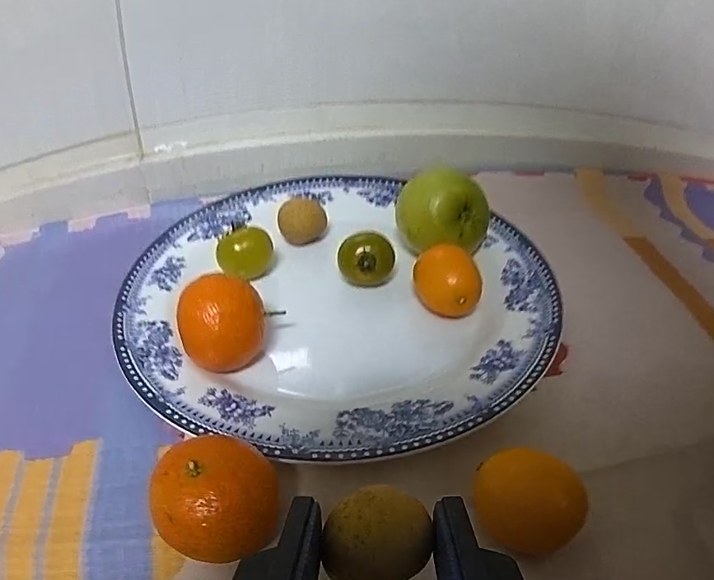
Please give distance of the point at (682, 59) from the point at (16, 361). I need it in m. 0.507 m
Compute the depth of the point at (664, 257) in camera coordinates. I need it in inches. 11.6 in
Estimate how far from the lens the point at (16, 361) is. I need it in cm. 22.0 cm
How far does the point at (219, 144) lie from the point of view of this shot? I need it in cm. 32.0 cm
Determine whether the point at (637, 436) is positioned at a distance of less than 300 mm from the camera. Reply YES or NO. YES
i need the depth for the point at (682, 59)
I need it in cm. 32.4 cm
